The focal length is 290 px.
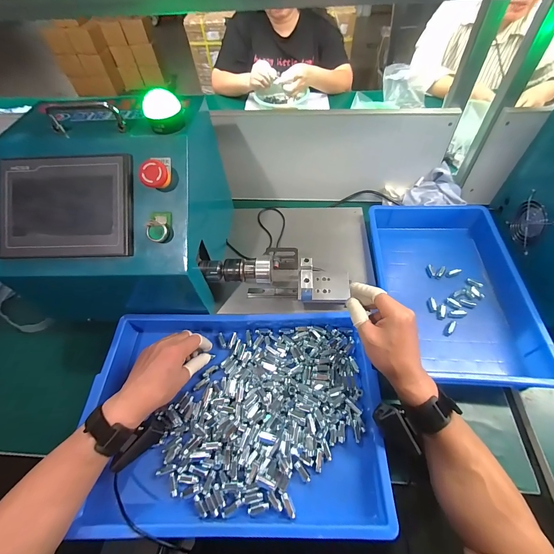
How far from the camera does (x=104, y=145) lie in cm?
44.0

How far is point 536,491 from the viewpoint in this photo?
0.39 metres

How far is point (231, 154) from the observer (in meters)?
0.62

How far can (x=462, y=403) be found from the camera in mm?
452

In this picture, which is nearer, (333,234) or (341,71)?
(333,234)

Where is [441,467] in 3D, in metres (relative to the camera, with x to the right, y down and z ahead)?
(0.206, 0.237, 0.365)

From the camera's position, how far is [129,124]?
1.438 ft

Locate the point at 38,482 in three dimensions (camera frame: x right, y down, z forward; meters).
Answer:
(-0.271, 0.233, 0.355)

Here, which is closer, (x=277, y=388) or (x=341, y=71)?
(x=277, y=388)

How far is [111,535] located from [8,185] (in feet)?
1.59

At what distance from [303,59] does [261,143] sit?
687 millimetres

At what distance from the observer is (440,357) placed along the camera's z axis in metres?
0.48

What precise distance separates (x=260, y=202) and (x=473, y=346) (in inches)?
21.41

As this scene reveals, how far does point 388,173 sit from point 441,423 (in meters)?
0.54

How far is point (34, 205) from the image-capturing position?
16.95 inches

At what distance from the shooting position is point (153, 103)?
401 millimetres

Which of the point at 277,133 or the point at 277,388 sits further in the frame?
the point at 277,133

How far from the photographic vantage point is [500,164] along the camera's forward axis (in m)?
0.57

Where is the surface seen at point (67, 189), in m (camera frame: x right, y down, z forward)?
(-0.303, -0.128, 0.428)

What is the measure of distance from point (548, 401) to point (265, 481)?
443 millimetres

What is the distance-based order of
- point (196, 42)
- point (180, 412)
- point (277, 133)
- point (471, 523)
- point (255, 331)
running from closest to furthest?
point (471, 523)
point (180, 412)
point (255, 331)
point (277, 133)
point (196, 42)

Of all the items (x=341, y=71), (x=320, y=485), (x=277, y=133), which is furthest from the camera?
(x=341, y=71)

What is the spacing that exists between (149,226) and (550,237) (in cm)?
64.8
